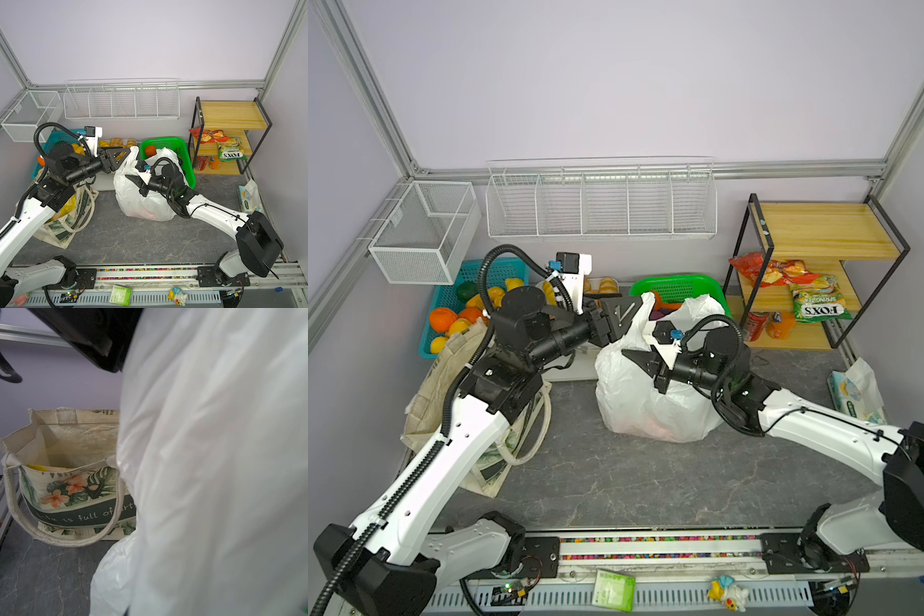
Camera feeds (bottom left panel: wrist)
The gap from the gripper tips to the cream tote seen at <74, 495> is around 25.6 centimeters.
